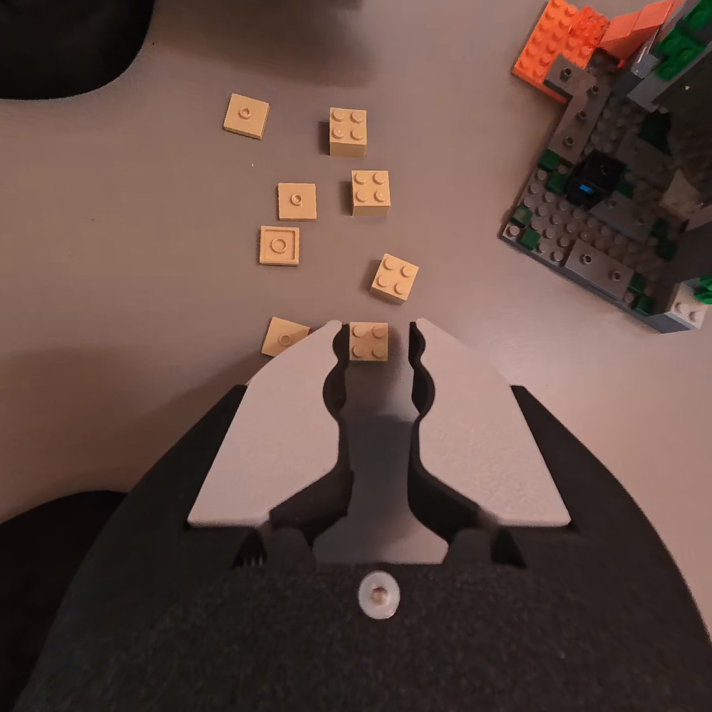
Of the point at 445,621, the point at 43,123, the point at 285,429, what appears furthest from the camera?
the point at 43,123

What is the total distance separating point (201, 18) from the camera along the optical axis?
0.160 metres

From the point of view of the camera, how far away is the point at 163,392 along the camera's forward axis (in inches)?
5.88

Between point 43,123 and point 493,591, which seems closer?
point 493,591

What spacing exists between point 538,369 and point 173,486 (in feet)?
0.496

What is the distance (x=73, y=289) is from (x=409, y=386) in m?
0.143

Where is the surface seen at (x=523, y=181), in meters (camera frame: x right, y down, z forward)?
(0.082, -0.085, 0.165)

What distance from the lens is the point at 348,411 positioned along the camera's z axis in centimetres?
15.3

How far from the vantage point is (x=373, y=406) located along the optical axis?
0.505 feet

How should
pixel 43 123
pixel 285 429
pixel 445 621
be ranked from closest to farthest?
pixel 445 621 < pixel 285 429 < pixel 43 123

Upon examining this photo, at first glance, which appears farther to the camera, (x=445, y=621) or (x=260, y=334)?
(x=260, y=334)

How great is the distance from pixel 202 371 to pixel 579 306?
0.174 m

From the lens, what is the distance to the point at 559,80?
163 mm

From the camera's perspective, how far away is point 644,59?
0.485ft

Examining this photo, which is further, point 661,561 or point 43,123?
point 43,123

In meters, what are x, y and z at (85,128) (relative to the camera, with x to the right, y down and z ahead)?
(-0.113, -0.096, 0.154)

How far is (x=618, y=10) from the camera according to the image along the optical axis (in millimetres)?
175

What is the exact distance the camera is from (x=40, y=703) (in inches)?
1.84

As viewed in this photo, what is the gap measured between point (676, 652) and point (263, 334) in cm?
14.4

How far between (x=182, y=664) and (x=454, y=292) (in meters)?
0.148

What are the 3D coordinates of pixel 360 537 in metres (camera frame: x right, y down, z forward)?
(0.003, 0.076, 0.150)

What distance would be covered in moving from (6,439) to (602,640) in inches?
7.58

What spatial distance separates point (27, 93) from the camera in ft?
0.494
